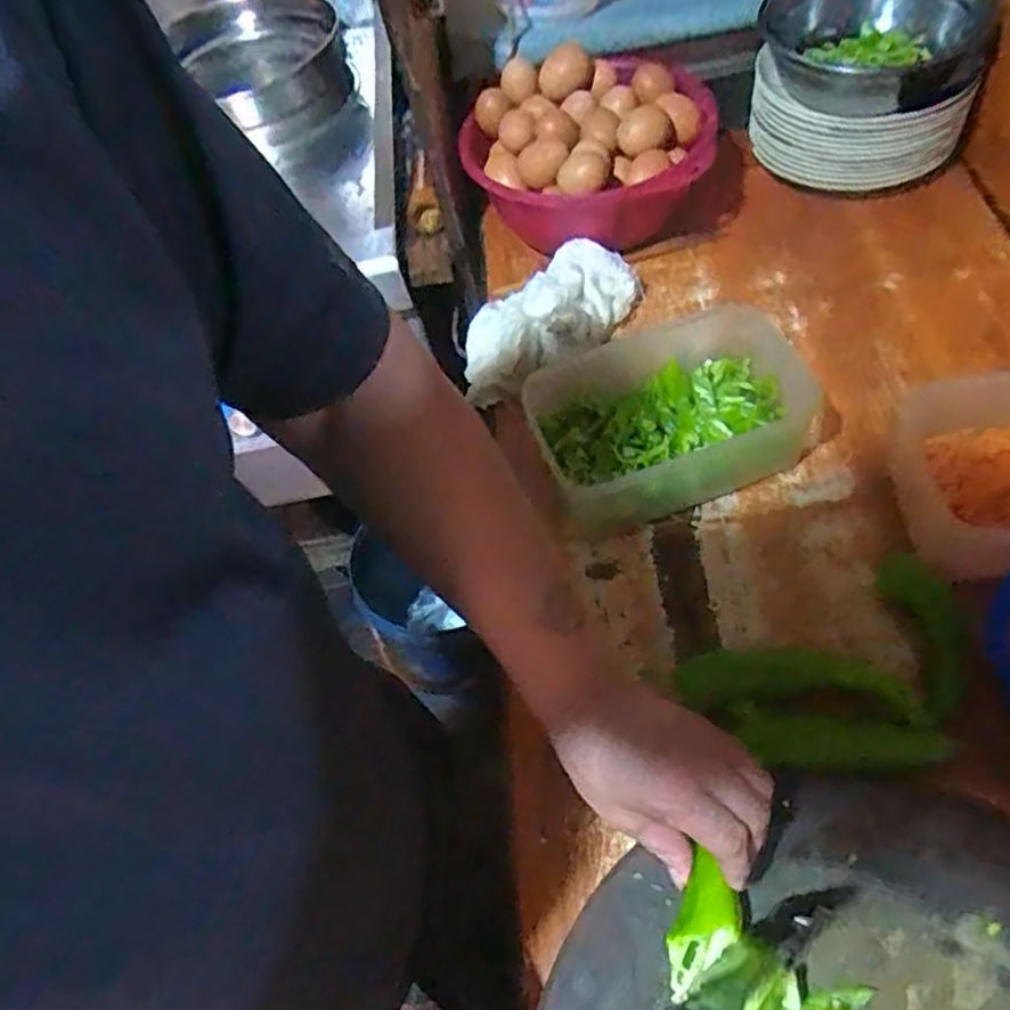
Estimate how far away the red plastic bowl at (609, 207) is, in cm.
75.2
